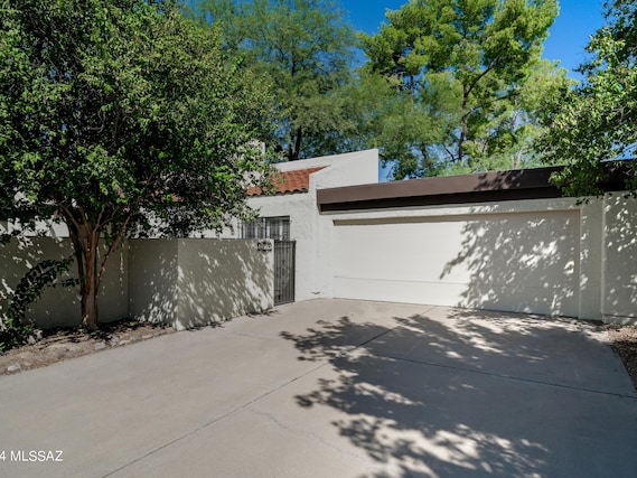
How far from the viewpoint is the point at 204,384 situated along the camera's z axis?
467cm

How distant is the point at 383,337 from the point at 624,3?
22.7 ft

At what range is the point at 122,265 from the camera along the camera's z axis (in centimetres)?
804

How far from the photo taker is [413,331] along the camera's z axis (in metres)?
7.07

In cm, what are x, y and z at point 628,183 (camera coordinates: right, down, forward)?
(527, -95, 633)

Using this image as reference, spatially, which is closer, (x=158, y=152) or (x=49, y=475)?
(x=49, y=475)

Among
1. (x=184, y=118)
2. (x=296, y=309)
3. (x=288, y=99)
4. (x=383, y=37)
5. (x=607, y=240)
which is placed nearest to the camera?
(x=184, y=118)

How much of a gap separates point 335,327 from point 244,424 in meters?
4.00

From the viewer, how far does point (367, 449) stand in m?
3.18

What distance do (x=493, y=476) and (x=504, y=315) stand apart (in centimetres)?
618

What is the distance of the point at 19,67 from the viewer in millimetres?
4525

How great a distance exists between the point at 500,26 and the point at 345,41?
8505 mm

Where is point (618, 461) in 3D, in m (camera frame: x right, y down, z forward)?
(2.39, 1.78, 2.97)

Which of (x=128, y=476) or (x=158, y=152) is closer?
(x=128, y=476)

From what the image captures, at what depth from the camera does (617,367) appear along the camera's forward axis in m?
5.01

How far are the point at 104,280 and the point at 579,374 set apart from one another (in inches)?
326

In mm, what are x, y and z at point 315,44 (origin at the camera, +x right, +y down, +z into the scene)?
(-167, -9955, 19254)

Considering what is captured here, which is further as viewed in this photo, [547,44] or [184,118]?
[547,44]

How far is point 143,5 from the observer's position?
5.79 metres

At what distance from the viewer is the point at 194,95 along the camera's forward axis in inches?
232

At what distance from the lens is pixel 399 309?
9193mm

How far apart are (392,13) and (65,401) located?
24505mm

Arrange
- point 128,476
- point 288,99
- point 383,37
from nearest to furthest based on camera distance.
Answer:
point 128,476 < point 288,99 < point 383,37
